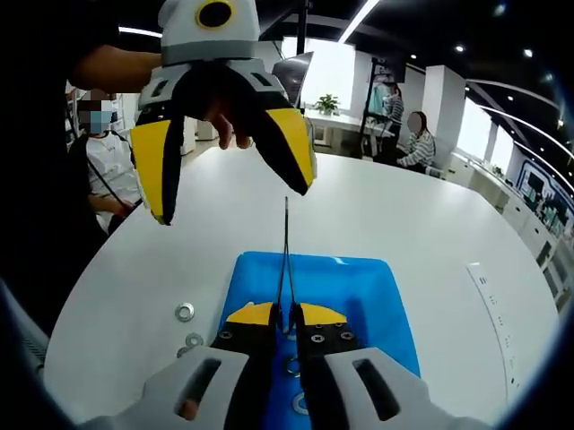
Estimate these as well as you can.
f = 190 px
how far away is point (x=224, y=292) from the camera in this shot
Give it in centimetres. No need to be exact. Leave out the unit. 17
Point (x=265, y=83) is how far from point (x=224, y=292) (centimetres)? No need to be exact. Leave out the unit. 18
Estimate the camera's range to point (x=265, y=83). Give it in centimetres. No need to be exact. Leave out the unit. 10
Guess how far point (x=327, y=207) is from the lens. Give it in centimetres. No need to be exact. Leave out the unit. 30
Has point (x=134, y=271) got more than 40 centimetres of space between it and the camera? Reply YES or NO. NO
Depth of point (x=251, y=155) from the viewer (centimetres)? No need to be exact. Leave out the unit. 50
